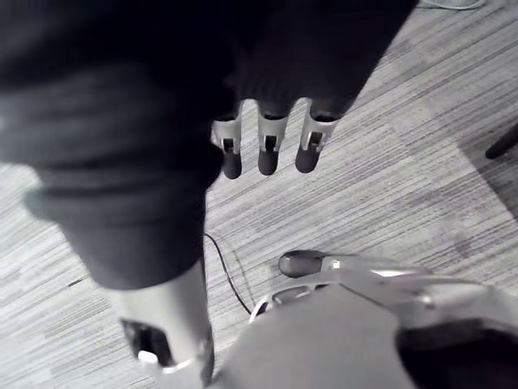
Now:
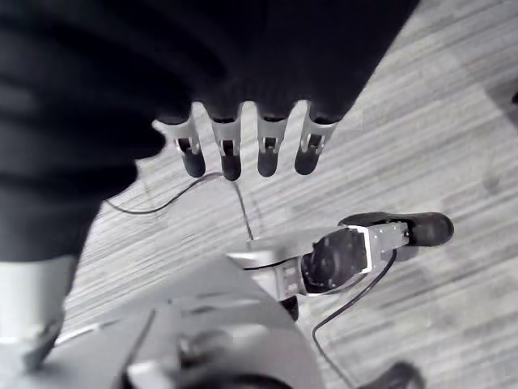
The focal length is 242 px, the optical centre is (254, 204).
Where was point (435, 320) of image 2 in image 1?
hidden
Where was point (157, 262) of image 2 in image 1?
hidden
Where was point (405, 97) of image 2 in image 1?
[376, 153]
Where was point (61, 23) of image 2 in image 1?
on the gripper
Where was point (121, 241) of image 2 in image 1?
hidden
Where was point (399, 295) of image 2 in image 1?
hidden
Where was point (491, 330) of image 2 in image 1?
out of view
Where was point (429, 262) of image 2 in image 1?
hidden
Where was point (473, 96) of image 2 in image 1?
[446, 150]
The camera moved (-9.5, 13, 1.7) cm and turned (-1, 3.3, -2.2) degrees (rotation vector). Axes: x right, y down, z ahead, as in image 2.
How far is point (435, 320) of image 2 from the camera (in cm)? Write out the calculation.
Same point in image 1: hidden, so can't triangulate
Depth ≈ 47.6 cm
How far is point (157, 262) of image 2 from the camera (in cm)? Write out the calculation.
Same point in image 1: hidden, so can't triangulate
Depth ≈ 62.6 cm
